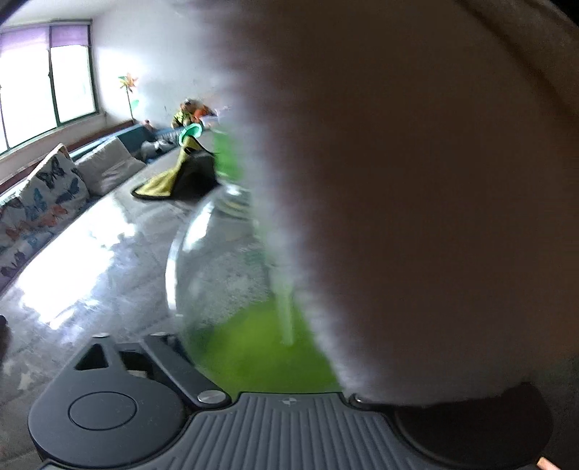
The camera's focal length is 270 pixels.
<question>Compute the depth of the point at 98,168 in camera coordinates. No need to be exact. Spell it out.</question>
<answer>five feet</answer>
<question>In terms of distance to the camera, which is greater: the point at 197,122 or the point at 80,321?</question>
<answer>the point at 197,122</answer>
<question>Estimate how far from the lens the point at 171,122 is. No need to be exact. Spell it out.</question>
<answer>eight feet</answer>
<question>Find out if the point at 135,94 is farther than 5 feet from the camera
(Y/N)</question>
<answer>Y</answer>
<question>Please compute the straight-line distance between the point at 98,168 and the point at 197,122. No need to be exact. Spell it out.</question>
<answer>four feet</answer>
<question>How far from the point at 135,94 is the point at 80,321? No need to be exact. Spell it out.</question>
<answer>ten feet</answer>
<question>Is the point at 100,114 farther from the camera than the point at 180,362, or is it the other way around?</question>
<answer>the point at 100,114</answer>
